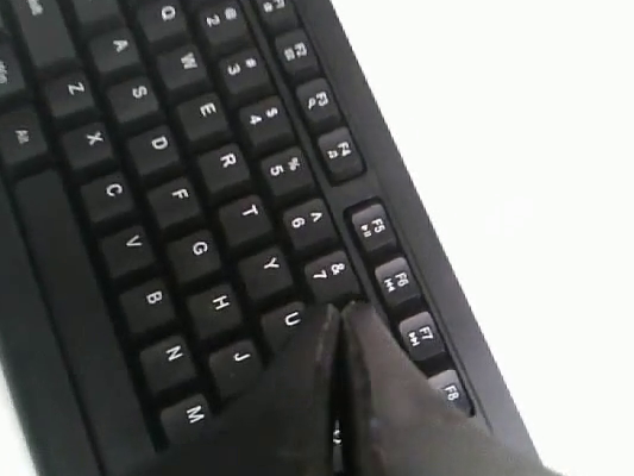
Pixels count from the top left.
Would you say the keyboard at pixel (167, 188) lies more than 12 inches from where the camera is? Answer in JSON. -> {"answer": false}
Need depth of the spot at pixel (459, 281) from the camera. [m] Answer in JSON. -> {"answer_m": 0.211}
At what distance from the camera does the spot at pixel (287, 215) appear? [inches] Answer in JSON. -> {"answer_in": 7.5}
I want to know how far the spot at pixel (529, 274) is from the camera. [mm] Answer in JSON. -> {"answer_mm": 212}
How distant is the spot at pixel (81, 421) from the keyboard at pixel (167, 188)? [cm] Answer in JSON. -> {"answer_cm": 7.6}
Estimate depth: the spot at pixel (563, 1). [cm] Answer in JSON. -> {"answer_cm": 22.6}
